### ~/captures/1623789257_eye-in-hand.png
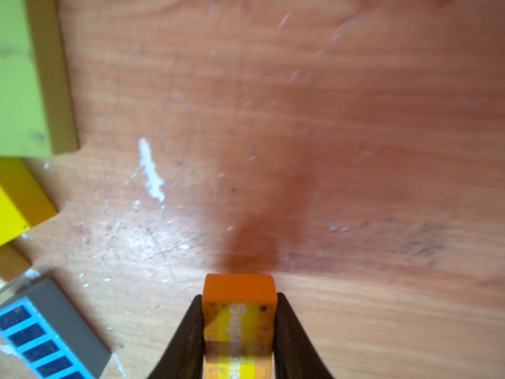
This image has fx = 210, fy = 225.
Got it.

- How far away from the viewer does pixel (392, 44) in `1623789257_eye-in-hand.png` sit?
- 9.1 cm.
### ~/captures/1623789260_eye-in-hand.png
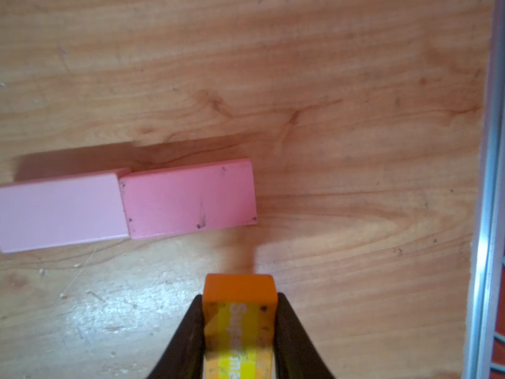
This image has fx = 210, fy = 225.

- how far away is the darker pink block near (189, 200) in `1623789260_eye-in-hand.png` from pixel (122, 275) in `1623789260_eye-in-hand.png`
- 6.4 cm.
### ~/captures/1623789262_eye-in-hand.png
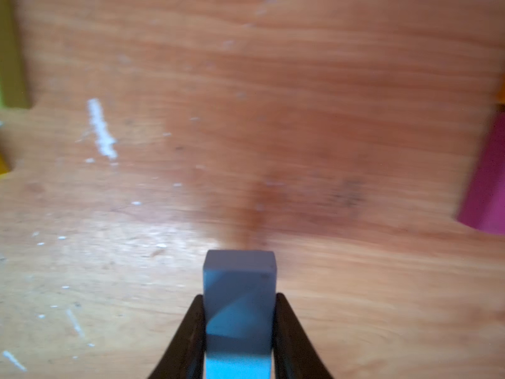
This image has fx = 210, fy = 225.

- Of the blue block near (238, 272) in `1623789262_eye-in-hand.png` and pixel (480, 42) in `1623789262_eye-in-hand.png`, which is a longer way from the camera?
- Pixel (480, 42) in `1623789262_eye-in-hand.png`.
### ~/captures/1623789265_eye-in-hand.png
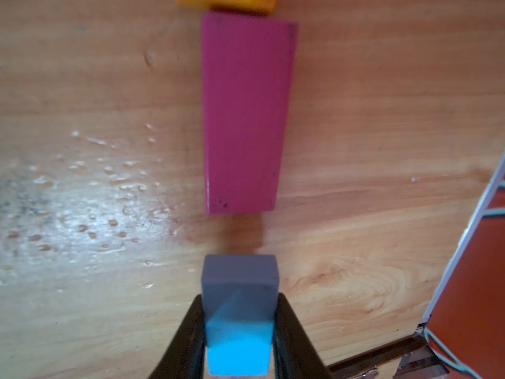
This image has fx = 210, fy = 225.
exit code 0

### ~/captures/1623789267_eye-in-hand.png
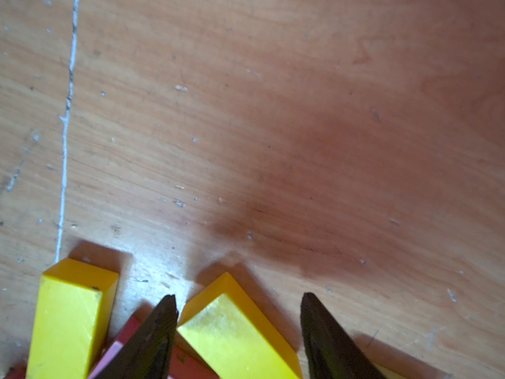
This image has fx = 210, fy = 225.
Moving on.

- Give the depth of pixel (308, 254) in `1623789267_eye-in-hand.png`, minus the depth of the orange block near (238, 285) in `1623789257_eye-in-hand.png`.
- 2.9 cm.
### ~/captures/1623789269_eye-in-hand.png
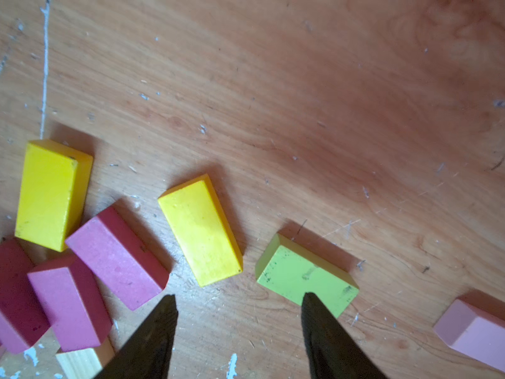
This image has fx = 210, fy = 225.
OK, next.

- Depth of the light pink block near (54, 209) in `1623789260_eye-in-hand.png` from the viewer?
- 9.1 cm.
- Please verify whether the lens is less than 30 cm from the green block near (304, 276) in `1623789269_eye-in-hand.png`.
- Yes.
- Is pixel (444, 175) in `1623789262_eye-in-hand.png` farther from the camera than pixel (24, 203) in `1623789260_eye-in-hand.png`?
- Yes.
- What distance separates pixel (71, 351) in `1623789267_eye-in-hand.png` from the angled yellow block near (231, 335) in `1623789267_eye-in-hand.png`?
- 7.7 cm.
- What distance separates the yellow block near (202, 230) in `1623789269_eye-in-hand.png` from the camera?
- 12.6 cm.
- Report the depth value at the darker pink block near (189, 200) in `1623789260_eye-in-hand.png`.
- 9.7 cm.
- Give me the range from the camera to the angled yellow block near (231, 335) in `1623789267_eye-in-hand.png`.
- 10.2 cm.
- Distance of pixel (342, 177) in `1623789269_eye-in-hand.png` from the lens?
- 13.8 cm.
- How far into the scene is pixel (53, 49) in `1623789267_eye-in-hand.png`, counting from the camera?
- 8.9 cm.
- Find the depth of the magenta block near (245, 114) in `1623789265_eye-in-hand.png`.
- 7.2 cm.
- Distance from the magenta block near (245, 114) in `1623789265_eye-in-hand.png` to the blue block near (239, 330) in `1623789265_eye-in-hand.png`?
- 7.8 cm.
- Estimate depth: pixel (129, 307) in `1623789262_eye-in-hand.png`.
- 13.1 cm.
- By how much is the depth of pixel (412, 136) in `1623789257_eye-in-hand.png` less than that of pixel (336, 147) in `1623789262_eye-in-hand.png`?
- 2.2 cm.
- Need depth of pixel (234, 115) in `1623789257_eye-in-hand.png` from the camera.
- 9.5 cm.
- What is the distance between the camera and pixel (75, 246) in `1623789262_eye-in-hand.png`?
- 11.8 cm.
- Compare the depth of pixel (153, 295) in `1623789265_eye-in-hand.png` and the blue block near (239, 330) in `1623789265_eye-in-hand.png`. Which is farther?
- Pixel (153, 295) in `1623789265_eye-in-hand.png`.
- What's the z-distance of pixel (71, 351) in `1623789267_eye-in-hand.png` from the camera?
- 9.8 cm.
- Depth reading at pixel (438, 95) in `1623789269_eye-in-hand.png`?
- 12.8 cm.
